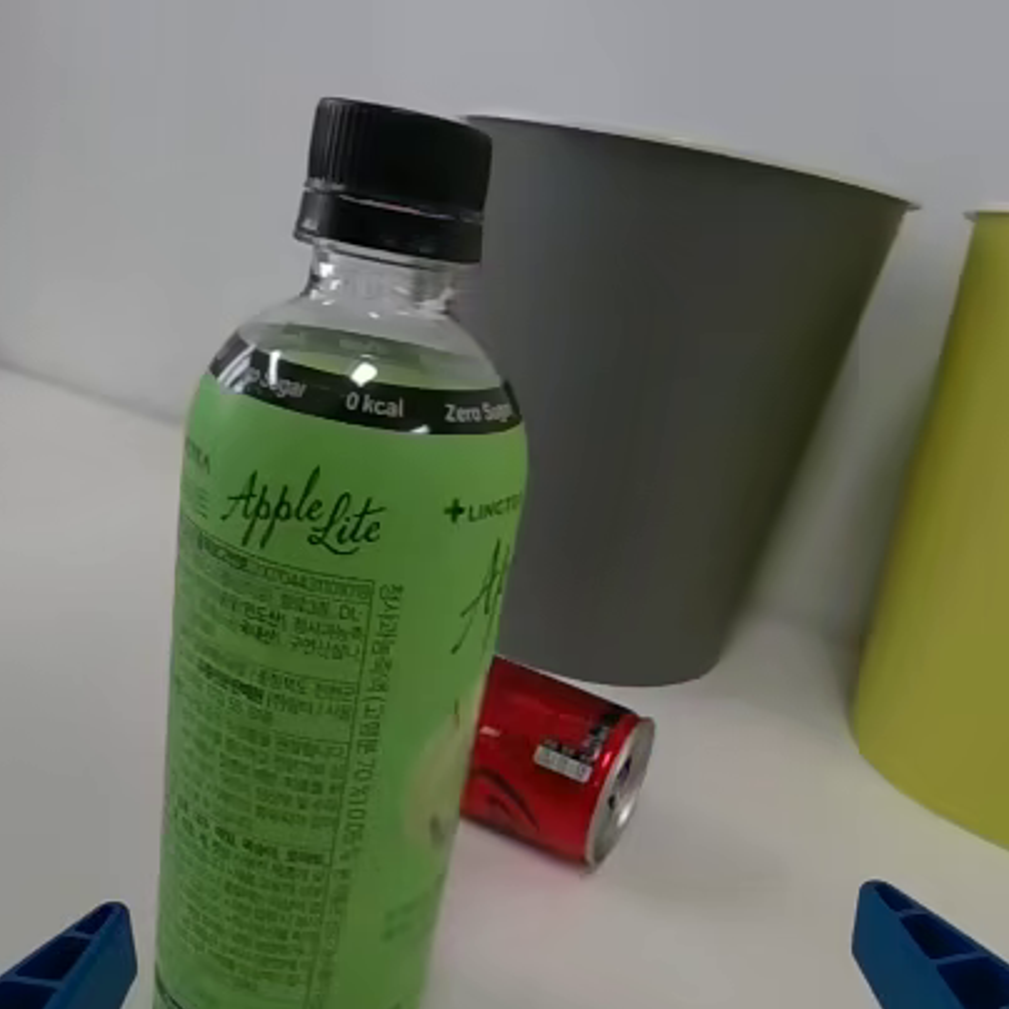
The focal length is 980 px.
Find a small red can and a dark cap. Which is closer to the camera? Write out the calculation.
Small red can: at (538, 760), depth ~ 30.9 cm
Dark cap: at (375, 176), depth ~ 15.1 cm
Compare the depths: 15.1 < 30.9
Closer to the camera: dark cap
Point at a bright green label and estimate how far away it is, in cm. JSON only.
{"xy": [335, 638], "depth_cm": 16.5}
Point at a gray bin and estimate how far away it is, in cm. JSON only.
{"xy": [668, 353], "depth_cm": 38.3}
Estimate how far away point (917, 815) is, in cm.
40.3
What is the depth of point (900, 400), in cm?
51.1
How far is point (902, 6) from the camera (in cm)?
44.7
